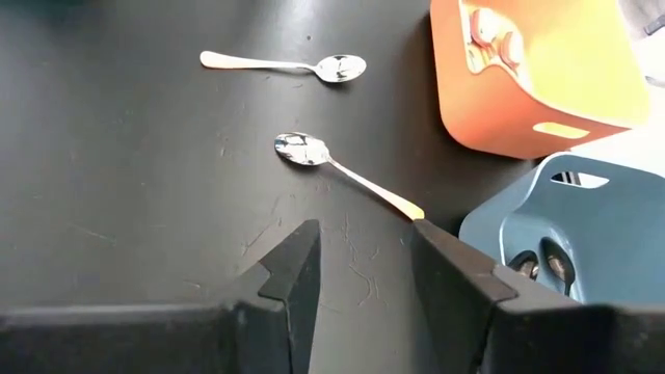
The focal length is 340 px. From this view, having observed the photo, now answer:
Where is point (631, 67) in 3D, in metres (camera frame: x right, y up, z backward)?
(0.323, 0.127, -0.360)

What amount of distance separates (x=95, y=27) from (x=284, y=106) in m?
0.188

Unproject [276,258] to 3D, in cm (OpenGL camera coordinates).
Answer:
(-1.2, -1.7, -7.7)

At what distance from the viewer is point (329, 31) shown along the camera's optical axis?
399 mm

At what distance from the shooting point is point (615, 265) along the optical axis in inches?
13.56

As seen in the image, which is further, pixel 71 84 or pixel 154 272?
pixel 71 84

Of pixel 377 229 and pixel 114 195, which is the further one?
pixel 377 229

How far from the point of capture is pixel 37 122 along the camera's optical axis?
0.883ft

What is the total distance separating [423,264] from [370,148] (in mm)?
270

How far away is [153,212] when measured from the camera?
10.68 inches

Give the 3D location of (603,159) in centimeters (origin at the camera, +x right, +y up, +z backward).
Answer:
(22.8, 2.2, -28.0)

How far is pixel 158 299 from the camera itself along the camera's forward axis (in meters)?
0.251

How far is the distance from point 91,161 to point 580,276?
0.495m

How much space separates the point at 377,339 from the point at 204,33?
0.339 meters

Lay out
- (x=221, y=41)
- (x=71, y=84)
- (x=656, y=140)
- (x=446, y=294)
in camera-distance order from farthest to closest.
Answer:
(x=656, y=140) → (x=221, y=41) → (x=71, y=84) → (x=446, y=294)

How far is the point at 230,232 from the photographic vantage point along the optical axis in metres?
0.284

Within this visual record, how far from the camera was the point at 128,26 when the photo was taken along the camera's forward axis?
0.323m

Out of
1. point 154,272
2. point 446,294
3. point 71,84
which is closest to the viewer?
point 446,294

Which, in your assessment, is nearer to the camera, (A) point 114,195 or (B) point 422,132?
(A) point 114,195

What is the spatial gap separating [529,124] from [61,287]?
1.345 feet

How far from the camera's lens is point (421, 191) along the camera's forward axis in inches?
14.05

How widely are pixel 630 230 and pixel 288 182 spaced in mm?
340

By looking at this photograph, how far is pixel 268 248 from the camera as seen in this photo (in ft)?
0.948
